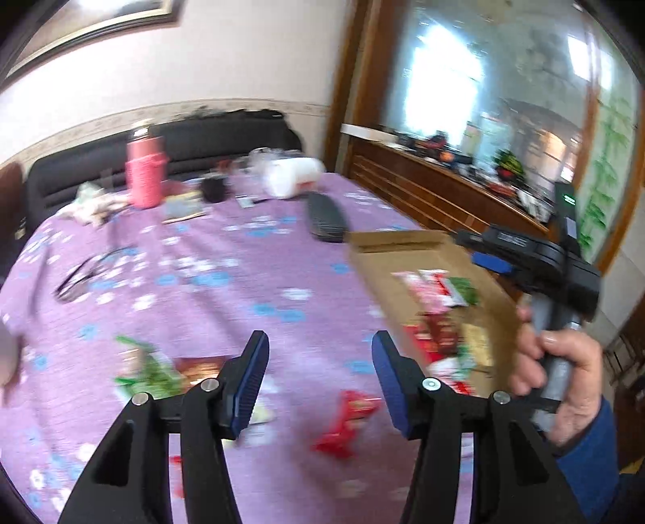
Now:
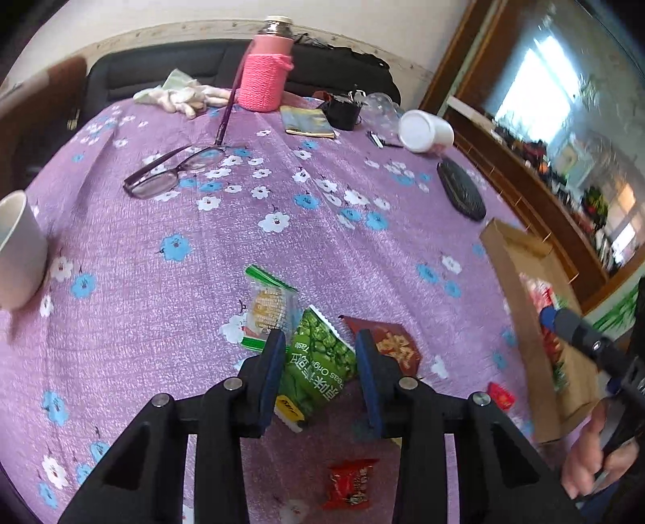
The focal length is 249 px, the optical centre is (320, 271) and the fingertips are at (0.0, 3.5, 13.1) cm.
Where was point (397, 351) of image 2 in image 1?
[200, 375]
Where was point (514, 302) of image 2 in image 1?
[383, 304]
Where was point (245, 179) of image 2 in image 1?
[130, 274]
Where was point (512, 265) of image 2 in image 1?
[369, 271]
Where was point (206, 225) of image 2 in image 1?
[104, 313]
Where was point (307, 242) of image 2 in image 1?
[163, 311]
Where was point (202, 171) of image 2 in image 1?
[104, 273]
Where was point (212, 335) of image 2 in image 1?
[108, 382]
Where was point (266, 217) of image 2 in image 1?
[139, 299]
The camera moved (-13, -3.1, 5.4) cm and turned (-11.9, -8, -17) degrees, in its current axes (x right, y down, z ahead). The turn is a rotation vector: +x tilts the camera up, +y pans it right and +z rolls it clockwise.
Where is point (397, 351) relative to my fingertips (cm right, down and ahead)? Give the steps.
Match in image 1: (200, 375)
Lens distortion: too large to triangulate
Depth ~ 14.0 cm
Right of the camera ~ 4.7 cm
Down from the camera ~ 4.9 cm
From the fingertips = (right, down, depth) - fingertips = (4.7, 4.9, 14.0) - (0.0, 3.5, 13.1) = (4.7, 1.4, 0.9) cm
Between the fingers? maybe
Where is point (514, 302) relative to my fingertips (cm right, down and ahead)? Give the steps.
Match in image 1: (383, 304)
Lens distortion: too large to triangulate
Depth ~ 23.1 cm
Right of the camera ~ 23.6 cm
Down from the camera ~ 3.7 cm
From the fingertips = (right, down, depth) - fingertips = (23.6, 3.7, 23.1) - (0.0, 3.5, 13.1) = (23.6, 0.2, 10.0) cm
Between the fingers? no
